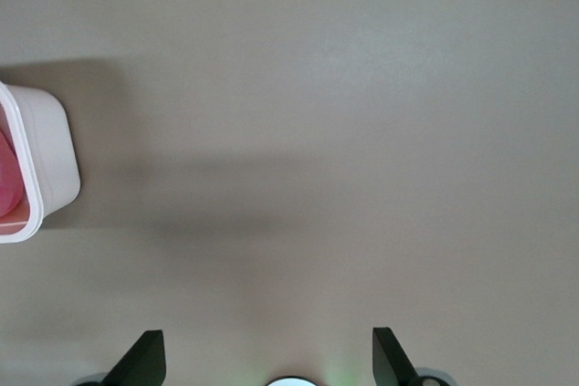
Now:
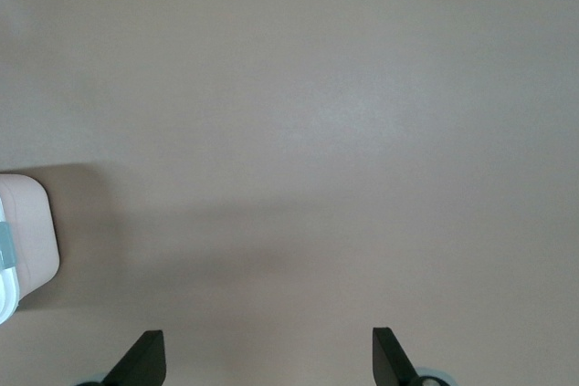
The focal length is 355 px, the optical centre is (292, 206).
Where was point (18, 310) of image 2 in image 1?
[42, 228]
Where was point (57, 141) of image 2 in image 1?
[74, 53]
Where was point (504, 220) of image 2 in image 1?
[548, 164]
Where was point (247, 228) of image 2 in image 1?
[273, 157]
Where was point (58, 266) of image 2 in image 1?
[80, 187]
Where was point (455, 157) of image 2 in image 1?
[504, 91]
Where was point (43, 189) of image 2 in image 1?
[61, 106]
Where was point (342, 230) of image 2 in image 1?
[372, 165]
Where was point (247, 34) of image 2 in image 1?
out of view
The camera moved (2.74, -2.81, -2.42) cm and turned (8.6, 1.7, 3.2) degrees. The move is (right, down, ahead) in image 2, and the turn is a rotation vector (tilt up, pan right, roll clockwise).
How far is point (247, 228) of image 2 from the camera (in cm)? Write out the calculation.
In image 1: (273, 157)
Lens distortion: small
Without the rotation = (273, 157) rotated by (-8.6, -1.7, -3.2) degrees = (261, 212)
Shift in y = 212 - 228 = -16 px
Pixels from centre = 212 - 206 = 6 px
Depth = (focal length * move down - pixels from centre * move ahead) / shift = (355 * (-2.81) - 6 * (-2.42)) / (-16) = (-997.55 - (-14.52)) / (-16) = -983.03 / (-16) = 61.4 cm
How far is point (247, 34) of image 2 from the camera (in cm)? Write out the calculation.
In image 1: out of view, so can't triangulate
Depth ≈ 57.8 cm
